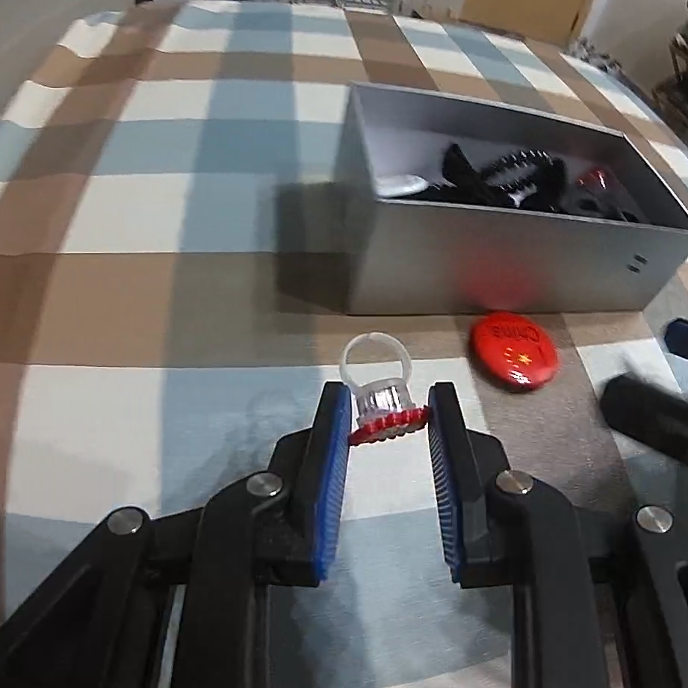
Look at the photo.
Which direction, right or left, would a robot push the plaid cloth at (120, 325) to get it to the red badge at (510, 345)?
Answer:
right
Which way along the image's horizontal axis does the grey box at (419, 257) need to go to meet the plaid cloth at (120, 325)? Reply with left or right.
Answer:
left
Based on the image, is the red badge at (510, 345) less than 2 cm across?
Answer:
no
